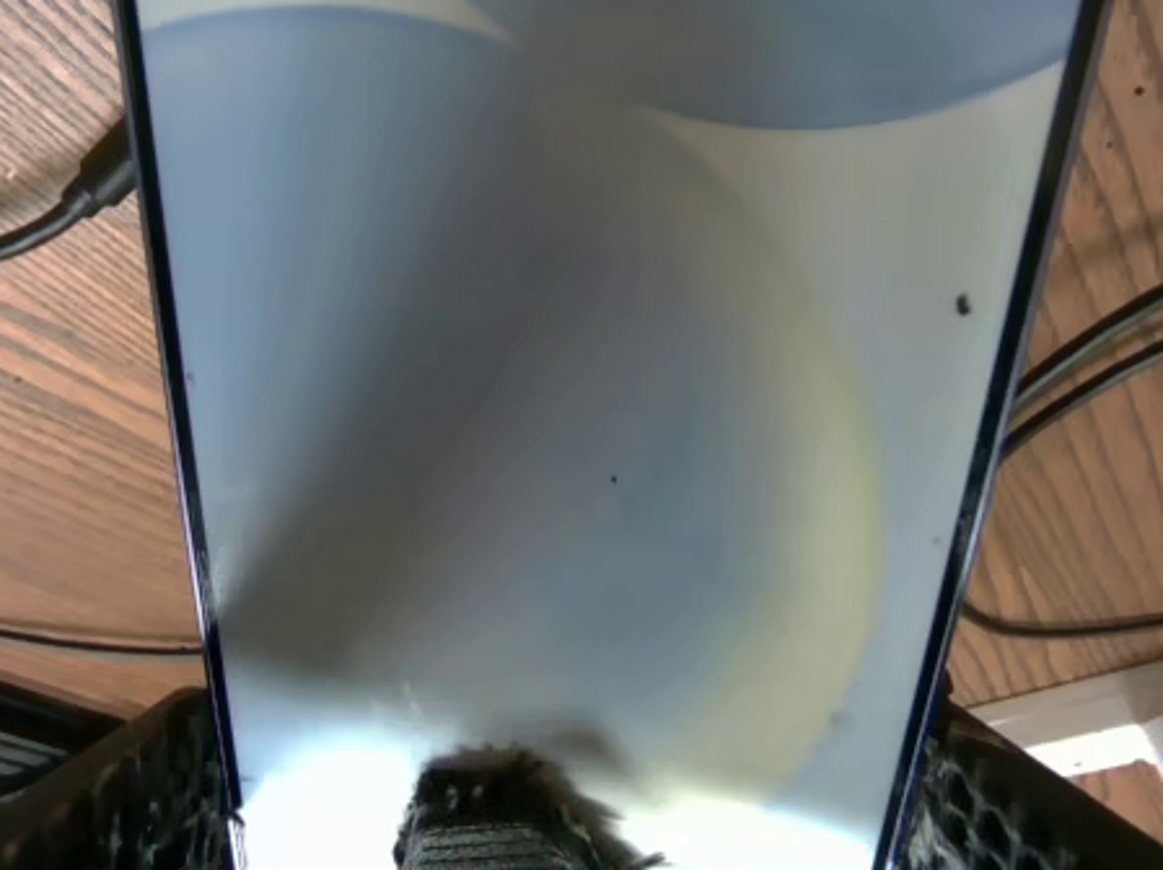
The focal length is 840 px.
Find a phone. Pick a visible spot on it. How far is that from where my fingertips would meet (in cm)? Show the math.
Where the fingertips would meet: pixel (569, 739), depth ~ 9.5 cm
Phone: pixel (602, 231), depth ~ 6.9 cm
Ahead = object depth - fingertip depth = 6.9 - 9.5 = -2.6 cm
Right of the fingertips ~ 0.3 cm
Down from the fingertips ~ -5.1 cm
Distance = sqrt(ahead**2 + right**2 + down**2) = sqrt((-2.6)**2 + 0.3**2 + (-5.1)**2) = 5.7 cm
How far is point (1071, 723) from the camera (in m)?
0.36
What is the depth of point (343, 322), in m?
0.07
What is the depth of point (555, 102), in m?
0.07
